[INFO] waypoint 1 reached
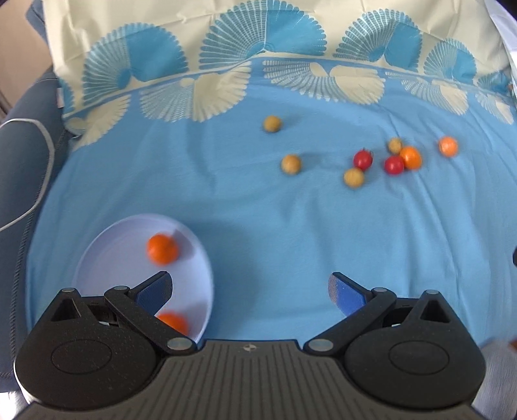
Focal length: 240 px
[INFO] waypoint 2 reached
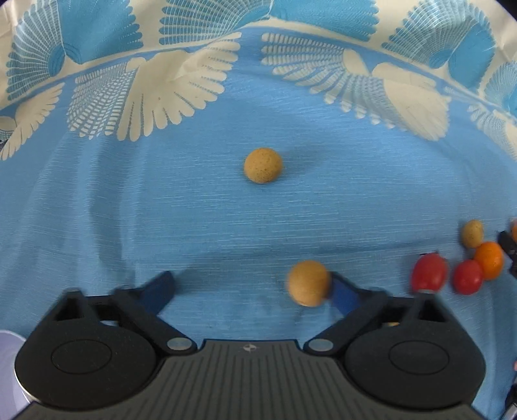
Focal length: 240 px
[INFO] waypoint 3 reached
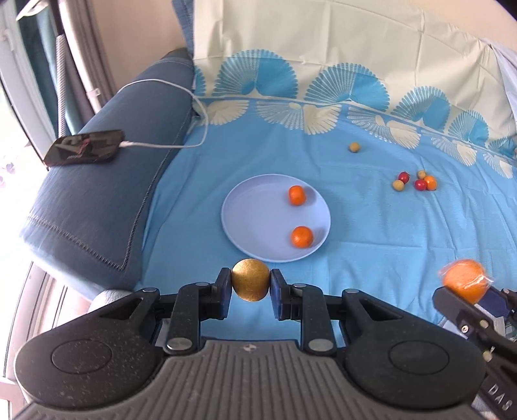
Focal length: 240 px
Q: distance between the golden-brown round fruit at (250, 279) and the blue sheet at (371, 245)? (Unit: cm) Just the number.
36.8
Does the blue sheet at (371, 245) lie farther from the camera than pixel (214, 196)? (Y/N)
N.
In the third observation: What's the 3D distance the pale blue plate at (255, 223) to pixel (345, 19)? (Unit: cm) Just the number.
64.7
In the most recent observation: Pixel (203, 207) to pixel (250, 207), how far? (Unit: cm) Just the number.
9.2
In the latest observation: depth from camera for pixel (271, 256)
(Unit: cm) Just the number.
40.0
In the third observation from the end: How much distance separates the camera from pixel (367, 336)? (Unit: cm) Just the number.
6.0
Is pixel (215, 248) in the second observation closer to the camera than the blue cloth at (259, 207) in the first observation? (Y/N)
Y.
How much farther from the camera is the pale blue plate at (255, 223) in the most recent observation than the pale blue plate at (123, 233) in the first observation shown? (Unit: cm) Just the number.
15.3
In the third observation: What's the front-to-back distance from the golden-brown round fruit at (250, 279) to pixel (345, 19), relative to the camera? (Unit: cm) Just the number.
35.9
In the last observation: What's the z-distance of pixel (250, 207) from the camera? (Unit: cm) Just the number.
46.2
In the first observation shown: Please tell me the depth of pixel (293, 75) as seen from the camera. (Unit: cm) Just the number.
41.6
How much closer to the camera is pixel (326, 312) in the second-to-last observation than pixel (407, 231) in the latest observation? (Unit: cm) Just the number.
29.0
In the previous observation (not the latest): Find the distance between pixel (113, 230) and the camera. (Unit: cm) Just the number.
16.3
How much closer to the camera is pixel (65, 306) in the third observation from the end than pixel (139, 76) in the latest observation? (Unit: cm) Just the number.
48.7
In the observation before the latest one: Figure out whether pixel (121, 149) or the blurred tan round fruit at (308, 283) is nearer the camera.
blurred tan round fruit at (308, 283)
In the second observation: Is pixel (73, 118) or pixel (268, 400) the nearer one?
pixel (268, 400)
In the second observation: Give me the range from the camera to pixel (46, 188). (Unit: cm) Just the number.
17.5
